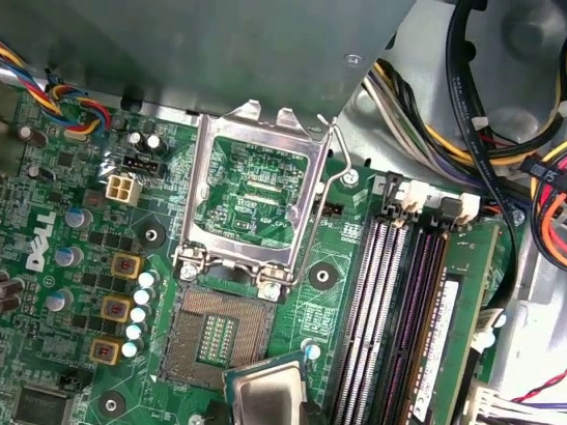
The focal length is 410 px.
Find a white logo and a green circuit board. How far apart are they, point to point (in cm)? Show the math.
White logo: at (40, 243), depth ~ 17.8 cm
Green circuit board: at (38, 342), depth ~ 17.7 cm
Difference across the image ~ 4.3 cm
Depth difference = 17.8 - 17.7 = 0.1 cm
Straight-line distance = sqrt(difference across the image**2 + depth difference**2) = sqrt(4.3**2 + 0.1**2) = 4.3 cm
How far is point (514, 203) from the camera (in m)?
0.167
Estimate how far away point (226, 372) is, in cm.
16.1
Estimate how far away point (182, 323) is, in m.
0.175
